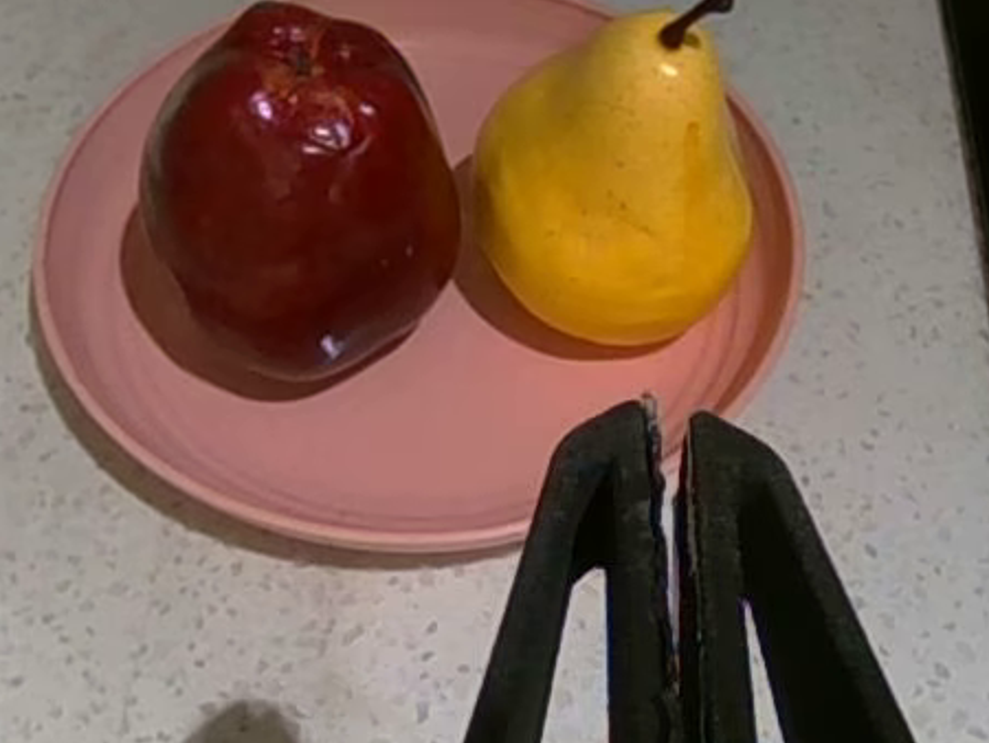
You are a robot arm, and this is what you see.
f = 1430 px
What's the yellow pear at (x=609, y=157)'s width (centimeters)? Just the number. 6.2
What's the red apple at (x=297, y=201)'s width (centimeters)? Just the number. 7.2
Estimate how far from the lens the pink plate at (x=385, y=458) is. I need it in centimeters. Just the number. 33.4
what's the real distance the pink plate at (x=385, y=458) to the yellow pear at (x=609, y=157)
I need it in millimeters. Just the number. 85
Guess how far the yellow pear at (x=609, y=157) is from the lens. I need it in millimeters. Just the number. 312
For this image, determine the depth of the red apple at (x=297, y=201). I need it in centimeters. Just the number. 29.0
